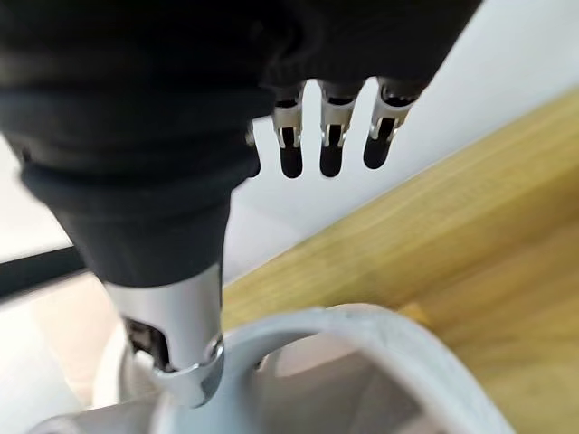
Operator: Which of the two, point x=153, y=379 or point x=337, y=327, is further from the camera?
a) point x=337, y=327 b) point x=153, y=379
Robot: a
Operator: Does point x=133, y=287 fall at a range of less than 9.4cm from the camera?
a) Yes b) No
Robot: a
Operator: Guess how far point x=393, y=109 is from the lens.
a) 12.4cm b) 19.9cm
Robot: a
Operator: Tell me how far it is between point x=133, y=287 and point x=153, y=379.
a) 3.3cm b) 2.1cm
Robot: a
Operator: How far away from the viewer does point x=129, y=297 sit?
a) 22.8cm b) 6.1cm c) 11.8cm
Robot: b
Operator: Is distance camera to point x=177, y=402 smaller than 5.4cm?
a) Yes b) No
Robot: b
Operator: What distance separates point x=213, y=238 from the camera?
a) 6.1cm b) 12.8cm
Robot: a
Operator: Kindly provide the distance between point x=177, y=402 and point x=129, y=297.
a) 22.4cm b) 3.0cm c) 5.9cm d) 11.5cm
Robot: c
